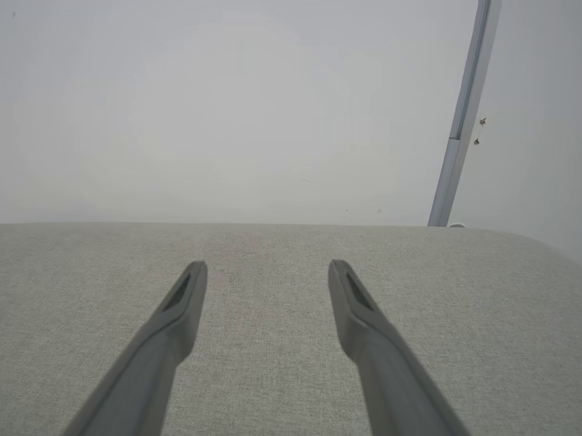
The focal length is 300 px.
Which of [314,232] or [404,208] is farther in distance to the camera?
[404,208]

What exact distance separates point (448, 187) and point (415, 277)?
42.0 centimetres

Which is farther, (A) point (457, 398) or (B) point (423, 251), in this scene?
(B) point (423, 251)

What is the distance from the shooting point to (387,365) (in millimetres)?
69

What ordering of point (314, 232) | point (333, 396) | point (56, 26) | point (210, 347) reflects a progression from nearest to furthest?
point (333, 396), point (210, 347), point (314, 232), point (56, 26)

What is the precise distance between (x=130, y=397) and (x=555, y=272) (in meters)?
0.47

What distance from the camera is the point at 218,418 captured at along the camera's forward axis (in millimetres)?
189

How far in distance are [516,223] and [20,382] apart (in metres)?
0.90

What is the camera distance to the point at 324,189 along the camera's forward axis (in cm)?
63.0

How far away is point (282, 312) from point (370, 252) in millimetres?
158

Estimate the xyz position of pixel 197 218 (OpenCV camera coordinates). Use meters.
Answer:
(-0.210, 0.002, 0.662)

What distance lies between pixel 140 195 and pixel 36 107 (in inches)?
10.30

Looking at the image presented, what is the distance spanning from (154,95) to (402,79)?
44.2 cm

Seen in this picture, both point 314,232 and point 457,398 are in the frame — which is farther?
point 314,232

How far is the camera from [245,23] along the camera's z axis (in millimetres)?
511

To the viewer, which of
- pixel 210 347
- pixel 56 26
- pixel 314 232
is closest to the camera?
pixel 210 347

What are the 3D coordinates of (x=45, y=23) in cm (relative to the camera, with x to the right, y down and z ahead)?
(-43.1, -34.7, 50.0)

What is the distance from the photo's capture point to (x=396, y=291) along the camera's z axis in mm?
312

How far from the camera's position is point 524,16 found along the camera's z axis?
560 mm

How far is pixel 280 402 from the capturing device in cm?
20.1

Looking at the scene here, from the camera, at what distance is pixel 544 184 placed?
686 mm

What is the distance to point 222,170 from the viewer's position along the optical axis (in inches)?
24.19

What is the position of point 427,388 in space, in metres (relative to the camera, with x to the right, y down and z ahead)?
(0.029, 0.036, 0.063)
